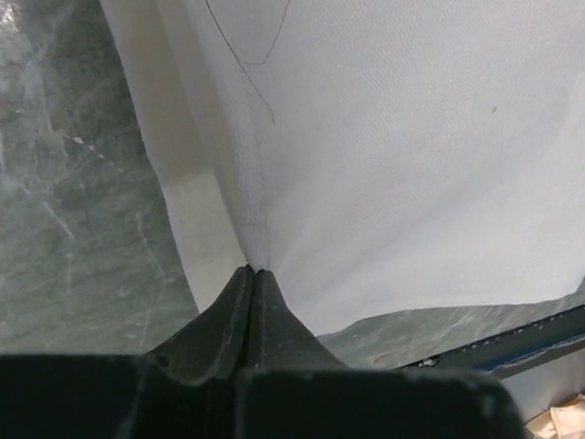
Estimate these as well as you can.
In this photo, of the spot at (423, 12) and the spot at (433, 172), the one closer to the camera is the spot at (423, 12).
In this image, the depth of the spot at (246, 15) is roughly 0.130 metres.
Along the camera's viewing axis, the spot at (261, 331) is 0.090 metres out.
